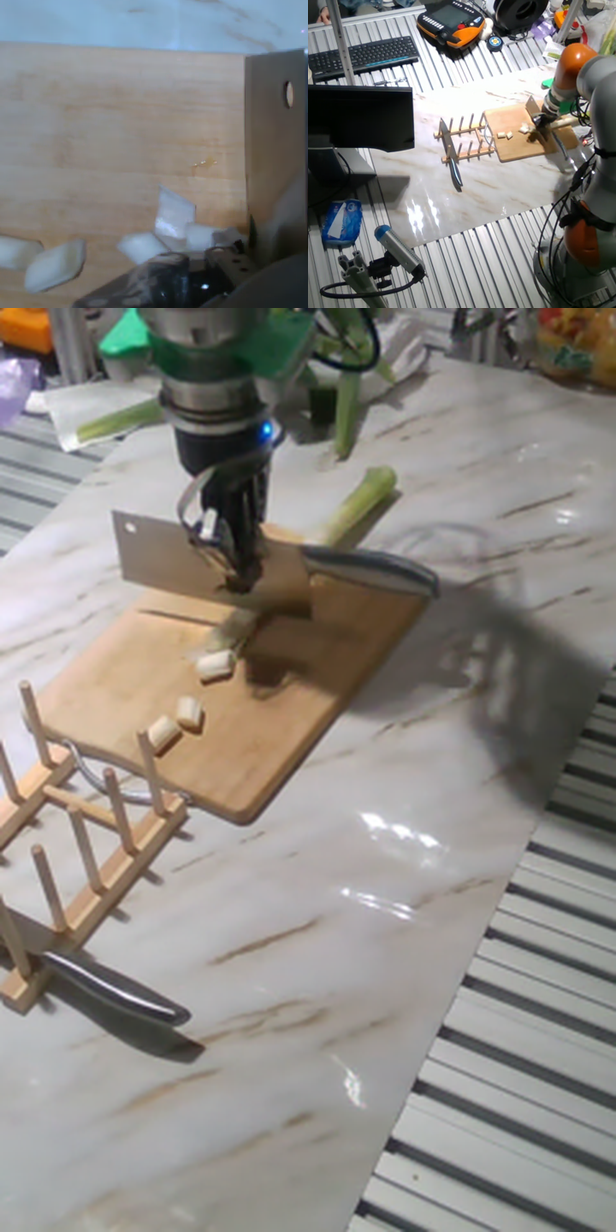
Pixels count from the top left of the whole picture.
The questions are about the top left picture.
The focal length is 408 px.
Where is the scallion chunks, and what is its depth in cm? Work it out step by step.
Pixel: (55, 263)
Endpoints: (49, 250), (62, 283)
Span in pixels = √((62 - 49)² + (283 - 250)²) = 35 px
Real span ≈ 2.2 cm
Distance = focal length · real span / span in pixels = 408 · 2.2 / 35 = 25.6 cm
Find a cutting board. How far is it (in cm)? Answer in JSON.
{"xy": [96, 137], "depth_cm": 25.9}
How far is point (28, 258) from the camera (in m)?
0.248
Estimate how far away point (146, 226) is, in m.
0.256
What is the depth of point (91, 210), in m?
0.259
